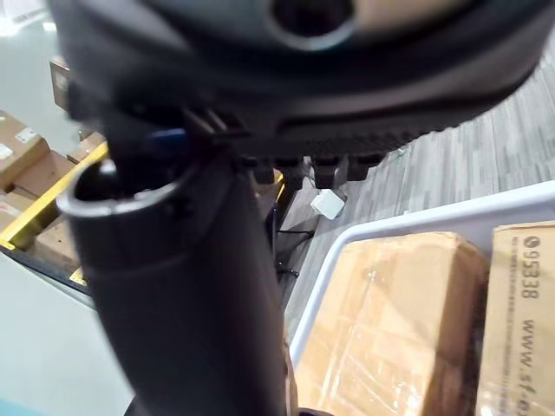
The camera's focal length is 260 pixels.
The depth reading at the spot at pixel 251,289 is 2.5 inches.
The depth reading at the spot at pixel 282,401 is 3.1 inches.
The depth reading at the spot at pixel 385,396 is 6.7 inches.
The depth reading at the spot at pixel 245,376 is 2.6 inches.
